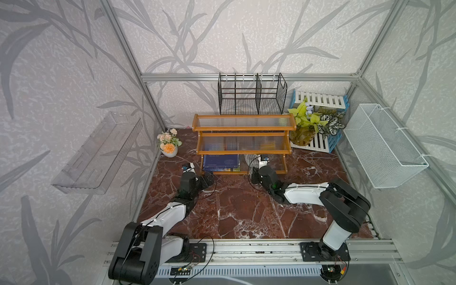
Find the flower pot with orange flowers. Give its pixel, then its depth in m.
(168, 144), 0.993 m
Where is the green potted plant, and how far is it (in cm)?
(307, 123), 92.8 cm
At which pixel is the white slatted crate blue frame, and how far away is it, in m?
(320, 102), 0.987 m
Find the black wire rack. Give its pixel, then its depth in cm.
(239, 93), 106.3 cm
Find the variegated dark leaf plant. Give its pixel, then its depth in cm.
(333, 117), 91.3 cm
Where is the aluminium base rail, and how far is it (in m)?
(375, 250), 0.771 m
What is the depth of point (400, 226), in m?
0.741
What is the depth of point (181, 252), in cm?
63.6
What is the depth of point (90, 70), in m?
0.667
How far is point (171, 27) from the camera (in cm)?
79.6
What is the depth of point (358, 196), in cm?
49.5
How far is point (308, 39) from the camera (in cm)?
84.3
